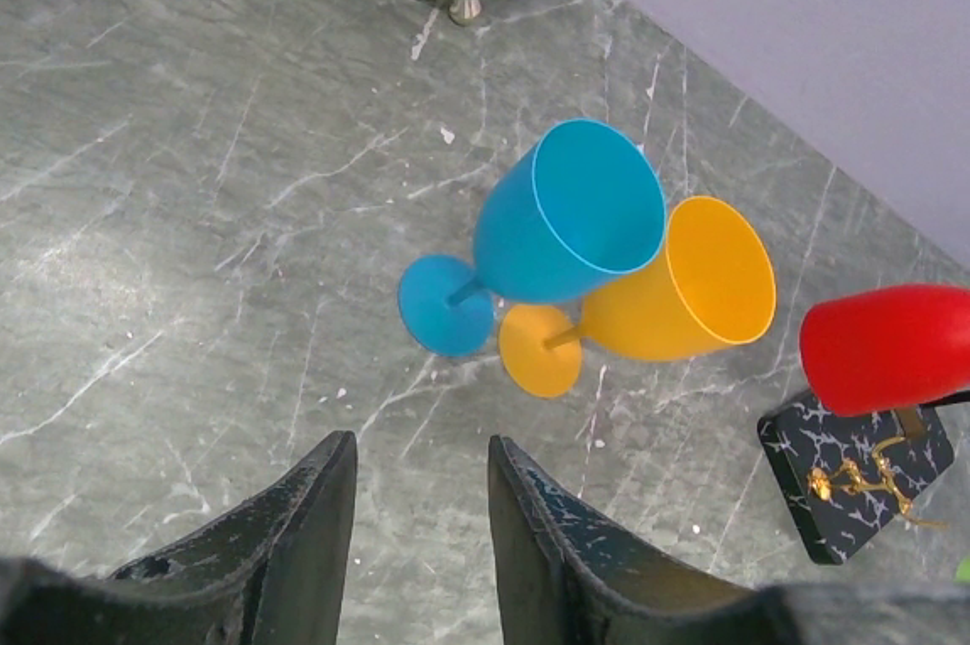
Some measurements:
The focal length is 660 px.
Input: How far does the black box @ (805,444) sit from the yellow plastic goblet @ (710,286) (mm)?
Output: About 271 mm apart.
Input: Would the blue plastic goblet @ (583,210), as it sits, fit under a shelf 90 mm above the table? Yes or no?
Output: No.
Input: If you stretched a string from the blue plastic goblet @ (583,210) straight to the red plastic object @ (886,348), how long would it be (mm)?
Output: roughly 217 mm
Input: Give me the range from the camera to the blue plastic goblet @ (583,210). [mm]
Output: Approximately 373 mm.
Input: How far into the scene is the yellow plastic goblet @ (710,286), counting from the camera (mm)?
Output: Depth: 395 mm.
